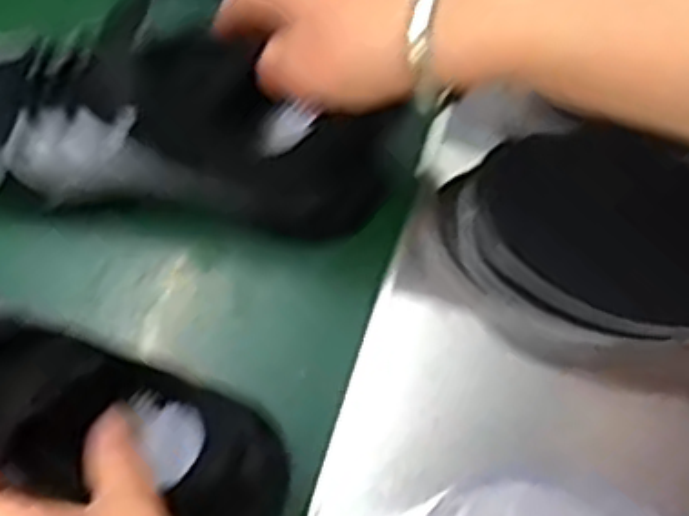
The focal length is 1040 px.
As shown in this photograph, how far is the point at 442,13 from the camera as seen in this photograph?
36.0cm

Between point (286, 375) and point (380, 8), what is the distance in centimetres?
17.6

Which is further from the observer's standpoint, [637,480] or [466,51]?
[637,480]

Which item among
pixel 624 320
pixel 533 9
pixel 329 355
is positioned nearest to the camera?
pixel 533 9

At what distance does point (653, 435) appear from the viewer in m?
0.517

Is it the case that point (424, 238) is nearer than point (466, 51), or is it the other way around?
point (466, 51)

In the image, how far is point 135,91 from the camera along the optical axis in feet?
1.440

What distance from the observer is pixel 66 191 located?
0.458m

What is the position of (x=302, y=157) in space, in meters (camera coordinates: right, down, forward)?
(-0.020, -0.048, 0.499)

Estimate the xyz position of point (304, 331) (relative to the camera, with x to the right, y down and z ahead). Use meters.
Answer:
(-0.019, 0.034, 0.481)

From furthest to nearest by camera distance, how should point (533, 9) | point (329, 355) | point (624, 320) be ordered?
point (329, 355), point (624, 320), point (533, 9)

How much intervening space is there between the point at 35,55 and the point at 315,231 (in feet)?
0.513

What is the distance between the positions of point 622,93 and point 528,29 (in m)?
0.036

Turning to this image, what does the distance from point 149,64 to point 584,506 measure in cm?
25.0

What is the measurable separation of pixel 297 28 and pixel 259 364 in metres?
0.157

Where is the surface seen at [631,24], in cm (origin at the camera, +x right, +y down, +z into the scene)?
(8.7, -7.1, 33.3)

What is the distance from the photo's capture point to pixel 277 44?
40.3 cm

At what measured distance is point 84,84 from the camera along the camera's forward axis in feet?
1.479

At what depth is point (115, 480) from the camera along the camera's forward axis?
0.355 m

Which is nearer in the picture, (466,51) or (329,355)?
(466,51)

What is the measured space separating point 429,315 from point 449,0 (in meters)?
0.174

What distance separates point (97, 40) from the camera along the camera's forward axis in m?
0.438

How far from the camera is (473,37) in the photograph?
0.353 metres
